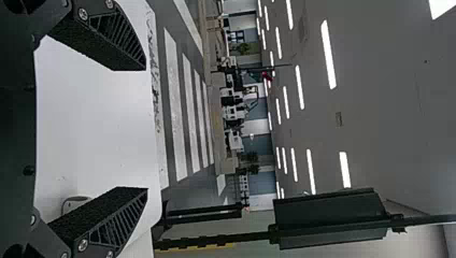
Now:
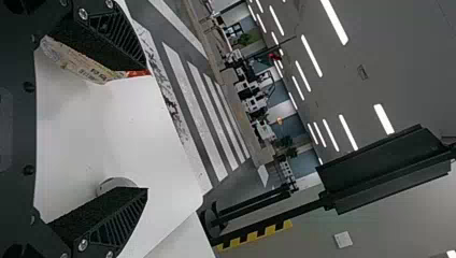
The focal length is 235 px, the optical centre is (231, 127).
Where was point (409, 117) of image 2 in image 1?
[366, 173]
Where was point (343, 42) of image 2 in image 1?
[331, 86]
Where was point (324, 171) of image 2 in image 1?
[279, 205]
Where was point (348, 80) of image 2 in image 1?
[325, 121]
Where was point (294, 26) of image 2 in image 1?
[292, 54]
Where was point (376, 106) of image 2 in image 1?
[342, 154]
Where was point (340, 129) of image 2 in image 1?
[304, 162]
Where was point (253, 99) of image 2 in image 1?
[233, 108]
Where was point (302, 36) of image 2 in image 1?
[297, 66]
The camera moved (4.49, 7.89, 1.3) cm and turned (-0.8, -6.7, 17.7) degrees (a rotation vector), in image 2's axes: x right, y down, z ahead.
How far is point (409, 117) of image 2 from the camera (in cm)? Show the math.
Same point in image 1: (366, 173)
Lens distortion: small
Corrected for the turn = (366, 173) rotated by (0.8, 6.7, -17.7) degrees = (413, 122)
Shift in y = 122 - 117 = 5 px, too small to triangulate
Estimated depth ≈ 312.4 cm
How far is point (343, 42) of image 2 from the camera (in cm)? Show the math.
Same point in image 1: (331, 86)
Lens distortion: small
Corrected for the turn = (331, 86) rotated by (0.8, 6.7, -17.7) degrees = (346, 46)
Shift in y = 46 - 42 = 4 px, too small to triangulate
Estimated depth ≈ 404.9 cm
